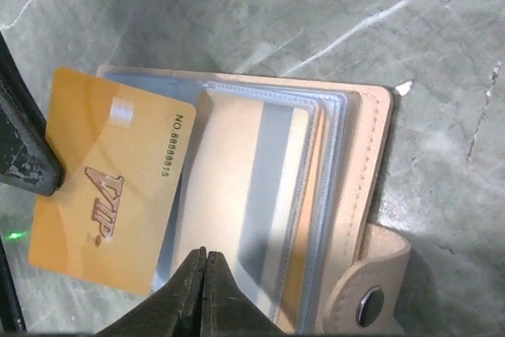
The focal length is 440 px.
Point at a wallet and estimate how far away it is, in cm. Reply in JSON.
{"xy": [279, 174], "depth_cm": 14.8}
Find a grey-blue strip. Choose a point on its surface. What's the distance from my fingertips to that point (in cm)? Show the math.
Where the fingertips would meet: pixel (205, 260), depth: about 14.9 cm
Grey-blue strip: pixel (276, 121), depth: about 14.6 cm
Ahead = object depth - fingertip depth = 14.6 - 14.9 = -0.3 cm
Right of the fingertips: about 2.3 cm
Down from the fingertips: about -4.6 cm
Distance = sqrt(ahead^2 + right^2 + down^2) = sqrt((-0.3)^2 + 2.3^2 + (-4.6)^2) = 5.2 cm
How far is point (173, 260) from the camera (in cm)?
19.1
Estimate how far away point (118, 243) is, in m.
0.180
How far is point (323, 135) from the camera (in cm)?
13.5
